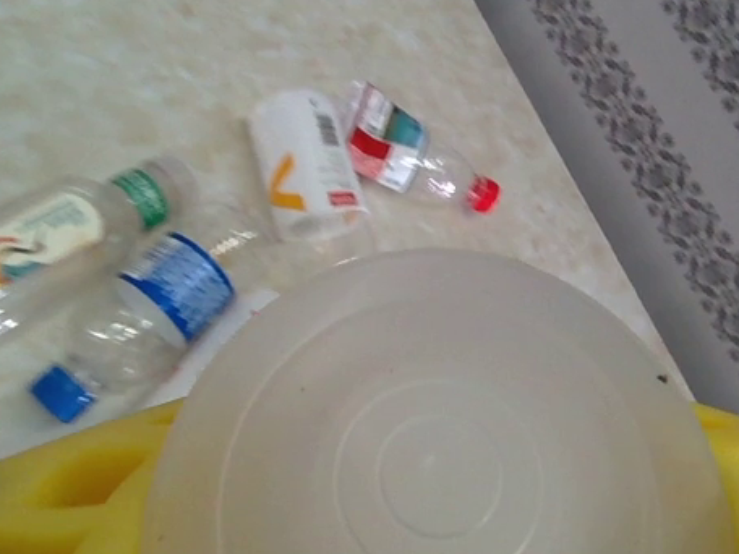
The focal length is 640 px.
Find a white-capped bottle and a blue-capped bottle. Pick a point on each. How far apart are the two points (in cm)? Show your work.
White-capped bottle: pixel (0, 271), depth ≈ 31.5 cm
Blue-capped bottle: pixel (130, 331), depth ≈ 35.4 cm
Gap in the image plane ≈ 6.0 cm
Depth gap = 35.4 − 31.5 = 3.9 cm
Distance = √(gap in the image plane² + depth gap²) = √(6.0² + 3.9²) = 7.2 cm
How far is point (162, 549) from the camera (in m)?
0.06
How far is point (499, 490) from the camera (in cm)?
6.7
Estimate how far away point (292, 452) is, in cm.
6.7
